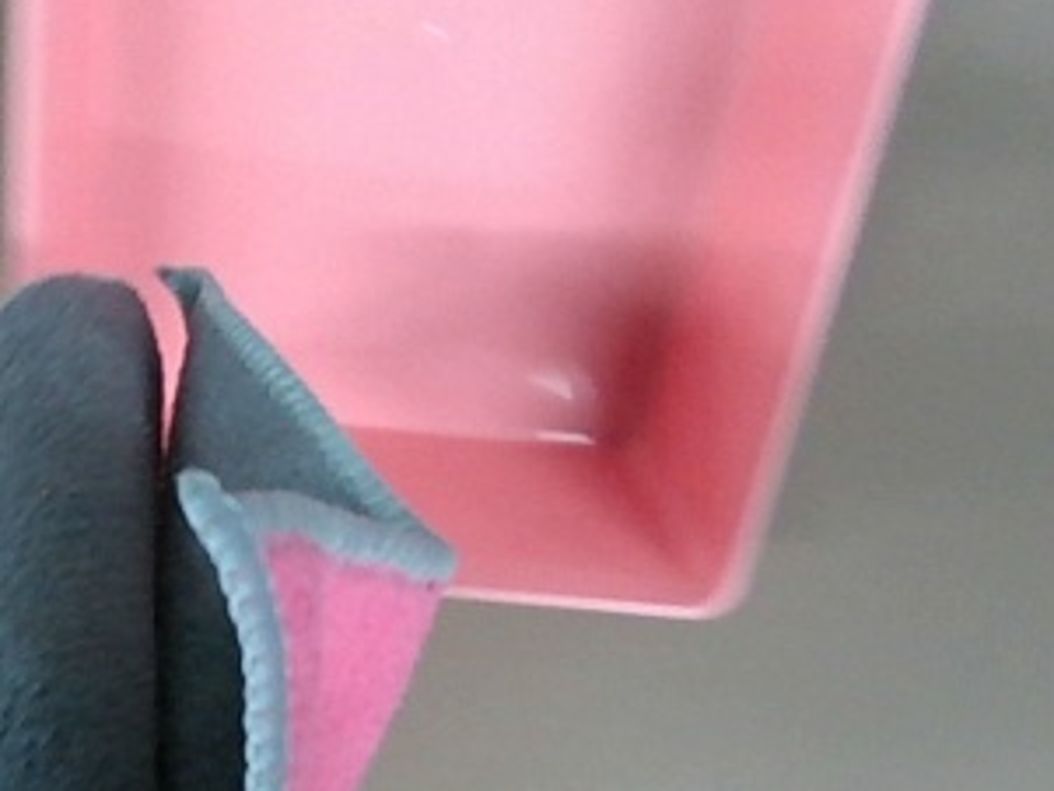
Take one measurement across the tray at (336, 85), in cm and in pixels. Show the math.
Real span ≈ 24.5 cm
Opposite edges: (7, 76), (889, 102)
Apparent span = √((889 − 7)² + (102 − 76)²) = 882 px
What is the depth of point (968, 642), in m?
0.581
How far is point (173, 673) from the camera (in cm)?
18.6
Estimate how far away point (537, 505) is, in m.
0.506
